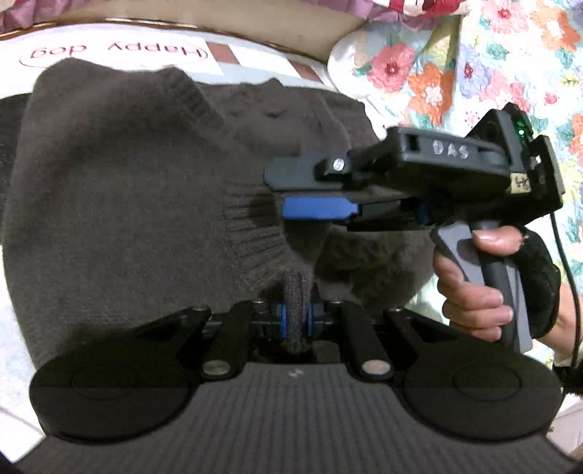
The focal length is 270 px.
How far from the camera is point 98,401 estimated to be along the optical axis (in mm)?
41

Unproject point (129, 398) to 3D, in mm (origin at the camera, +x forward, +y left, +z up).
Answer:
(46, 38, -39)

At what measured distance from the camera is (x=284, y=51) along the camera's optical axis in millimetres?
494

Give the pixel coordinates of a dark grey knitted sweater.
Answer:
(120,190)

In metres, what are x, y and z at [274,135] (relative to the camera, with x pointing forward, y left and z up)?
(0.280, 0.021, 0.099)

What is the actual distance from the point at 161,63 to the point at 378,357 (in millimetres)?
376

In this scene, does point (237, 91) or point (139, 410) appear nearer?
point (139, 410)

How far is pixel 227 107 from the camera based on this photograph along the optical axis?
0.269m

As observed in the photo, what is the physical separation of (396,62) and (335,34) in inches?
8.28

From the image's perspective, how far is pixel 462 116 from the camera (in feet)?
2.028

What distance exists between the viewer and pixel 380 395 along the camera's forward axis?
0.053 m

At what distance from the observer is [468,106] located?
0.600m

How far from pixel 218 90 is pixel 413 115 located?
60.6 cm

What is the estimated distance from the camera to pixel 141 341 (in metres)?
0.067

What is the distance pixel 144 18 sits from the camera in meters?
0.289

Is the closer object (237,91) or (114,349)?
(114,349)

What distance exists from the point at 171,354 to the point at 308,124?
0.324 metres

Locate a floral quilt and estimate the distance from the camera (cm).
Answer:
[474, 62], 54.2 cm
